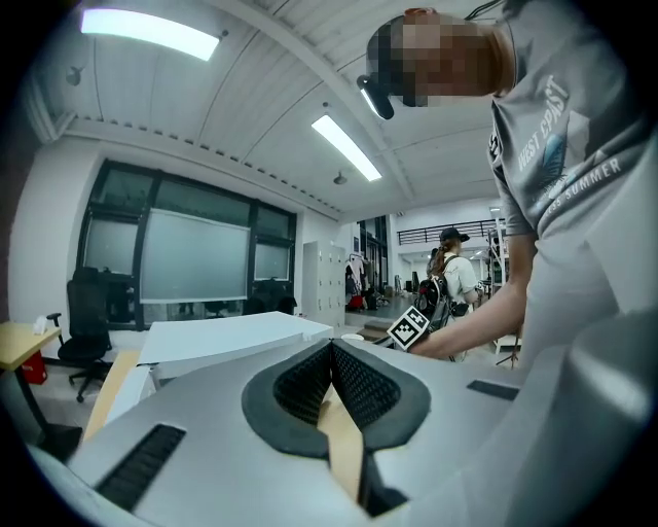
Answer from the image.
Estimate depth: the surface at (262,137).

Along the camera's viewing axis, the surface at (262,137) is 1.61 meters out.

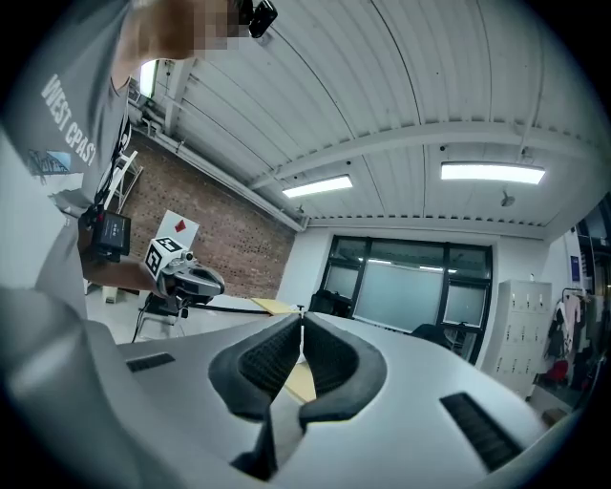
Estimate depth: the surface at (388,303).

Along the camera's viewing axis, the surface at (388,303) is 2.60 meters out.

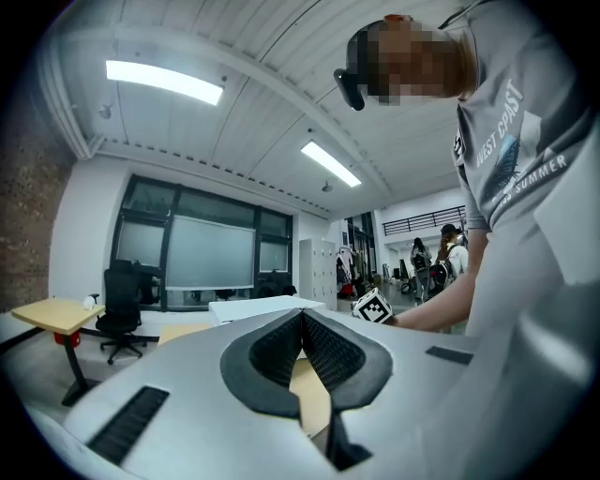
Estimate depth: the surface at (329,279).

Along the camera's viewing axis, the surface at (329,279) is 3.33 meters out.

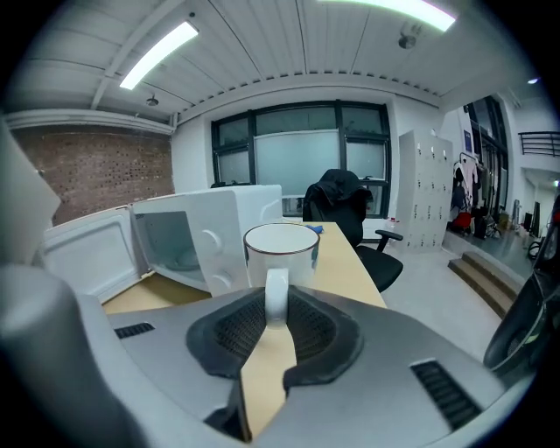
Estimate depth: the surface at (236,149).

Along the camera's viewing axis, the surface at (236,149) is 2.54 meters out.

